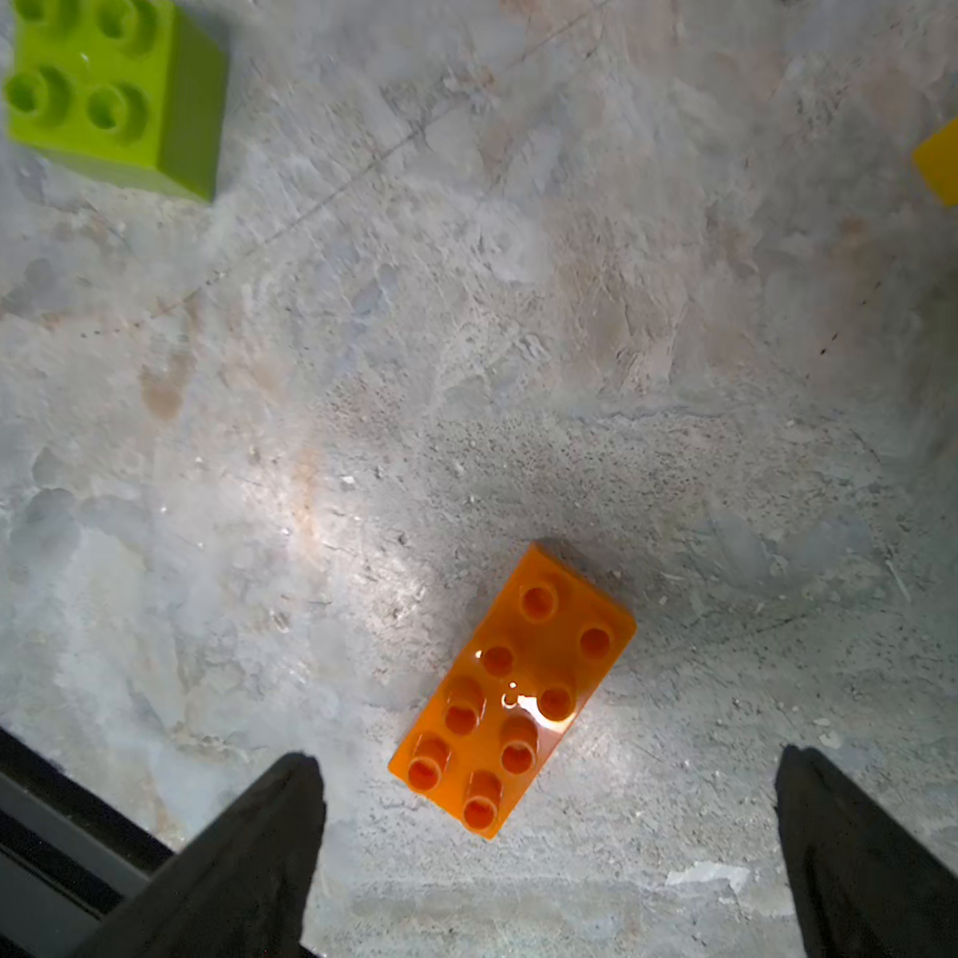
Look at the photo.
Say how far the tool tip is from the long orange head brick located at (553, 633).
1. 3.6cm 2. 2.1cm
1.
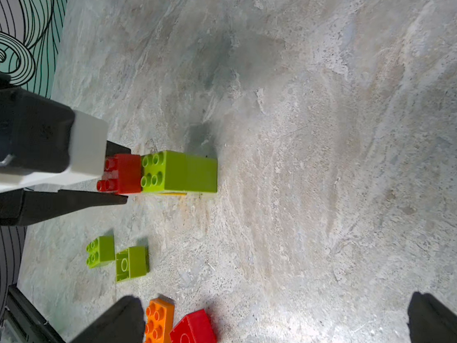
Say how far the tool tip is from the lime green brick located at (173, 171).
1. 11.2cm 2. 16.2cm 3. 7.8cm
2.
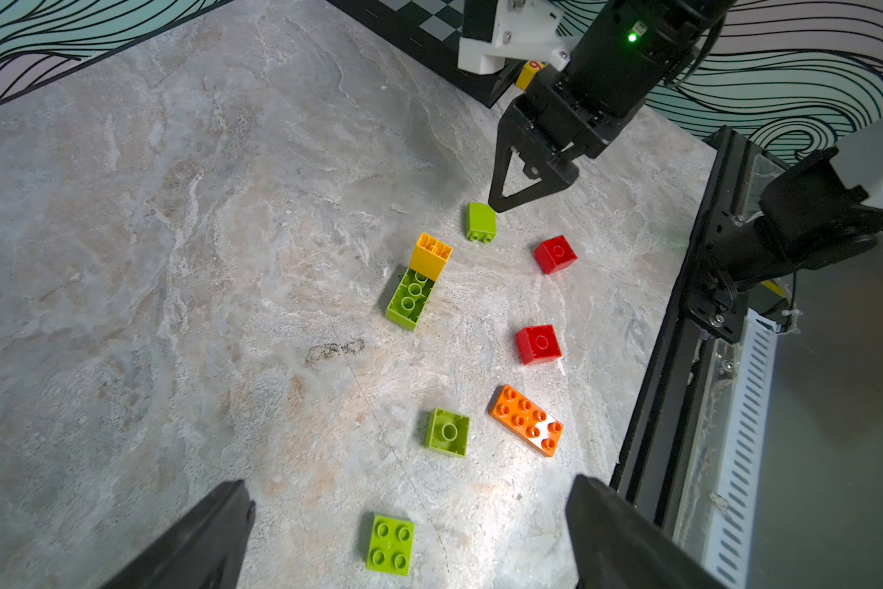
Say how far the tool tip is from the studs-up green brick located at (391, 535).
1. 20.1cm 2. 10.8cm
1.
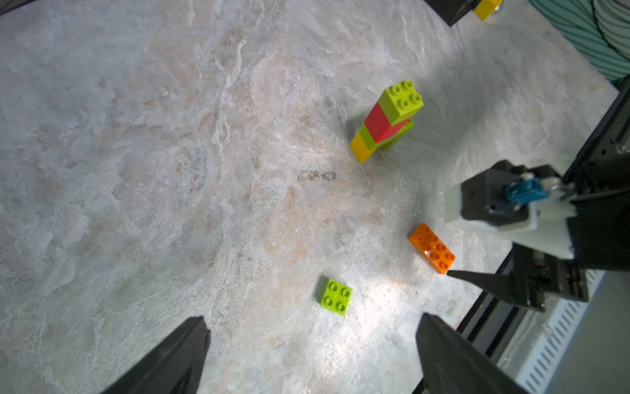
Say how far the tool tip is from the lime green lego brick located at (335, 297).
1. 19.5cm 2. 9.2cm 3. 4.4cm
1.
